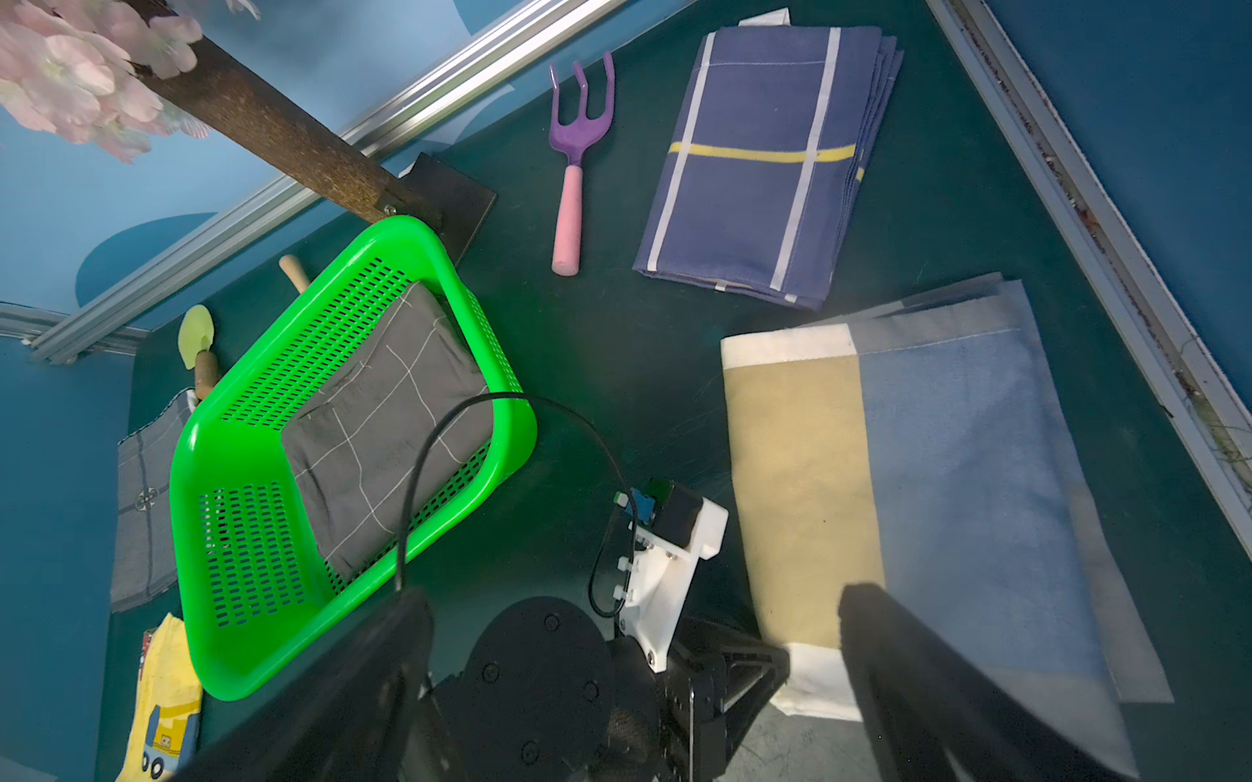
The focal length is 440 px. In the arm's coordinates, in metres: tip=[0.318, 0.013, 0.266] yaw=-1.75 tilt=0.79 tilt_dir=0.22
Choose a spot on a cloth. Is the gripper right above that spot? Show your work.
Cloth: at (789, 90)
Going straight down, the gripper lands at: (751, 536)
Offset right in the image ≈ 0.054 m
Offset up in the image ≈ 0.335 m
Image right, in the arm's axes = (cos(yaw), sin(yaw)) = (cos(-1.75), sin(-1.75)) = (-0.178, -0.984)
Image up, in the arm's axes = (-sin(yaw), cos(yaw)) = (0.984, -0.178)
Move = offset right × image right + offset up × image up = 0.054 × (-0.178, -0.984) + 0.335 × (0.984, -0.178) = (0.320, -0.113) m
Goal = tip + move = (0.318, 0.013) + (0.320, -0.113) = (0.638, -0.100) m
Distance to move = √(0.320² + (-0.113)²) = 0.339 m
Lined up (within 0.02 m)? 0.339 ≥ 0.02, so no
